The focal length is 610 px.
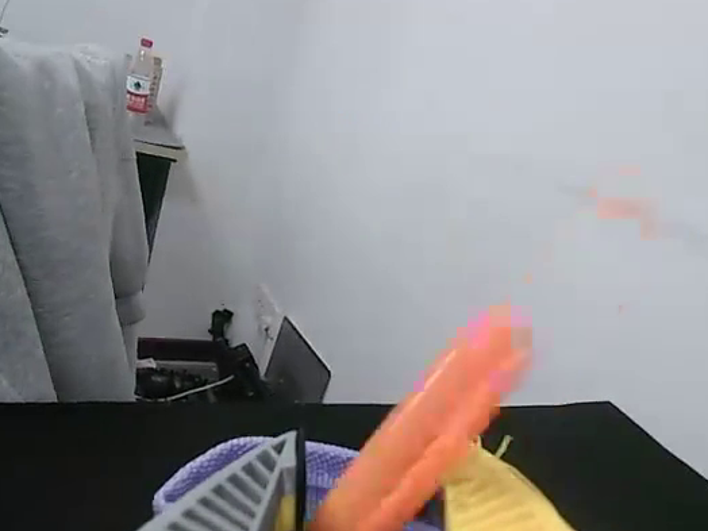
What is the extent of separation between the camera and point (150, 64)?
151.1 cm

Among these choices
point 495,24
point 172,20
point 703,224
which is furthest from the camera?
point 172,20

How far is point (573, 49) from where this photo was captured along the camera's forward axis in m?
0.741

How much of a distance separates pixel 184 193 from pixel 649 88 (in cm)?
122.4

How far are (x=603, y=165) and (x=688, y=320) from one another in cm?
19.5

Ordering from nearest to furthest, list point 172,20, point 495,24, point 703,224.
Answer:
point 703,224, point 495,24, point 172,20

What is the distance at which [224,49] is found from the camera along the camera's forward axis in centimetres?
149.4

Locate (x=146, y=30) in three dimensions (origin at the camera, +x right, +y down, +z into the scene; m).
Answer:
(-0.499, -0.565, 1.488)

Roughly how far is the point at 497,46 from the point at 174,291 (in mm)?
1148

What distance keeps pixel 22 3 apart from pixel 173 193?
53.7cm

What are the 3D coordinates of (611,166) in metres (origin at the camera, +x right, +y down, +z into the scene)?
(0.286, -0.110, 0.693)

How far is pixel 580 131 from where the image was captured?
731 mm

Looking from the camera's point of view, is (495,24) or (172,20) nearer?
(495,24)

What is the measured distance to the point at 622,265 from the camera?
0.675m

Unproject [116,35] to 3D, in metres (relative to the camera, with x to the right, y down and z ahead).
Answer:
(-0.566, -0.548, 1.476)

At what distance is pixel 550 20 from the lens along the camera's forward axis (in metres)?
0.770

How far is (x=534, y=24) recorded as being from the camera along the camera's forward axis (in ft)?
2.597

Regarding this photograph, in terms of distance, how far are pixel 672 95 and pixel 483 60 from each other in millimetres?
294

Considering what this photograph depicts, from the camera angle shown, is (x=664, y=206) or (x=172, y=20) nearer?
(x=664, y=206)

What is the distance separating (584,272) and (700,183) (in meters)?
0.156

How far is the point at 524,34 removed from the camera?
2.640ft

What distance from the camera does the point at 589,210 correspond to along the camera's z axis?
71.3cm
